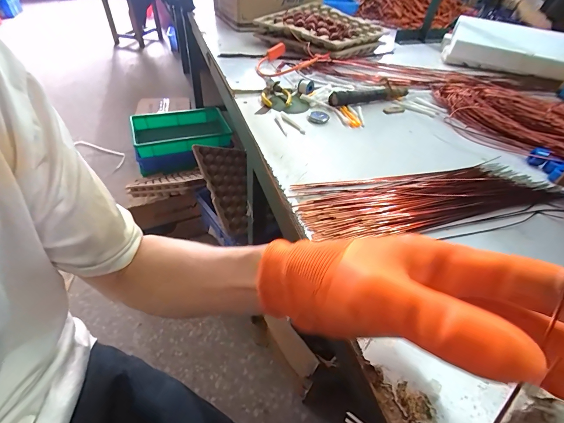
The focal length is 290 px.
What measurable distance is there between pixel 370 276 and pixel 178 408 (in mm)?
331

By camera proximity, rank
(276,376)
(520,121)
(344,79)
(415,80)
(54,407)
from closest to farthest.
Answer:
(54,407)
(520,121)
(344,79)
(415,80)
(276,376)

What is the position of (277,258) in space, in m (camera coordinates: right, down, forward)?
(-0.004, 0.035, 0.216)

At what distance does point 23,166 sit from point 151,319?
0.907 meters

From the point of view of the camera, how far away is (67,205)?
244 millimetres

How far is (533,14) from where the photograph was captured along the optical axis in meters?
1.470

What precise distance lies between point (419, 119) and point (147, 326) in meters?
0.991

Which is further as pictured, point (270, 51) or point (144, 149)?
point (144, 149)

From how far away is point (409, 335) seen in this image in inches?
5.47

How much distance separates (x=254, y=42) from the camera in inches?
34.85

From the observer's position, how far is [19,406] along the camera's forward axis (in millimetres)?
282

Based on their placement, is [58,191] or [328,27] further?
[328,27]

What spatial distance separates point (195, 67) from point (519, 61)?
4.961 feet

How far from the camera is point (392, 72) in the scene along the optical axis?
2.454ft

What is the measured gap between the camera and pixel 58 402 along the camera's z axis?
30.3 cm

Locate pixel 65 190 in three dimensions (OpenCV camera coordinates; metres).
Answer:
(-0.181, -0.017, 0.244)

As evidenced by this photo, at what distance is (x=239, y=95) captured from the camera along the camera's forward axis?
589 millimetres

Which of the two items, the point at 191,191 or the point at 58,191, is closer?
the point at 58,191

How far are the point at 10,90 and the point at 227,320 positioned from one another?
0.921 metres

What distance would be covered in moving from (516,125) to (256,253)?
56.9 cm

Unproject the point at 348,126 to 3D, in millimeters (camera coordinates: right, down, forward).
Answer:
(123, -157, 537)

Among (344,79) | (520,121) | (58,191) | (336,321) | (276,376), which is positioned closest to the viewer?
(336,321)

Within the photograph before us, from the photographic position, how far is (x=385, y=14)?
48.94 inches
